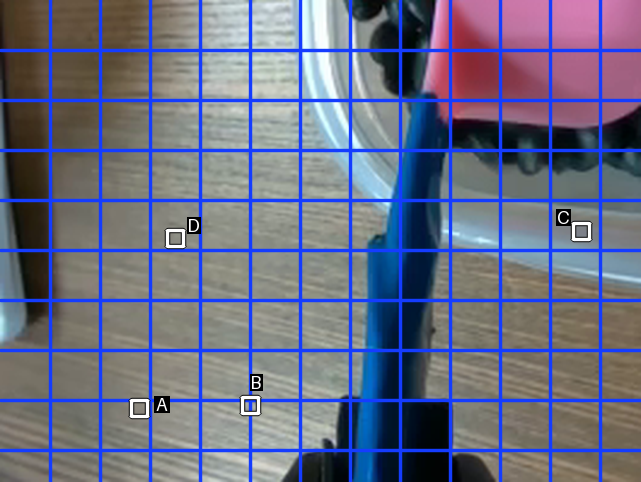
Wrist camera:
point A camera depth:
0.302 m
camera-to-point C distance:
0.138 m
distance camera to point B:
0.273 m
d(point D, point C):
0.170 m
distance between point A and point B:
0.053 m
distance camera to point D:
0.278 m
